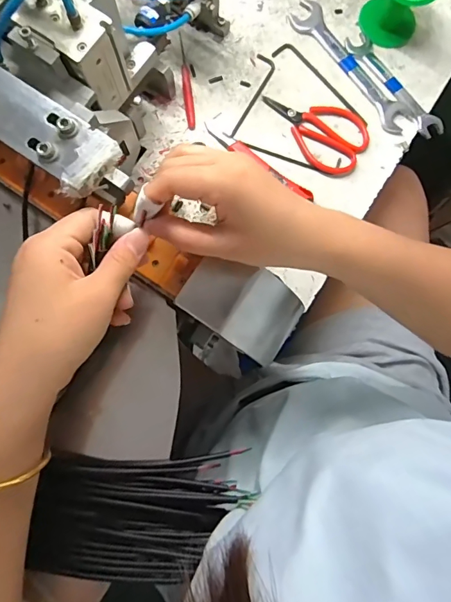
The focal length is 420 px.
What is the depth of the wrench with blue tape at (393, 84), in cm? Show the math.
Opposite edges: (347, 37), (436, 135)
Real size across the line of sight ~ 15.6 cm
Apparent size = sqrt((436 - 347)**2 + (135 - 37)**2) = 132 px
Distance = focal length * real size / apparent size = 420 * 15.6 / 132 = 49.6 cm
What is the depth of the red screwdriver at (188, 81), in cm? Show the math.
Opposite edges: (181, 32), (191, 130)
Real size across the line of sight ~ 11.7 cm
Apparent size = sqrt((191 - 181)**2 + (130 - 32)**2) = 99 px
Distance = focal length * real size / apparent size = 420 * 11.7 / 99 = 49.6 cm
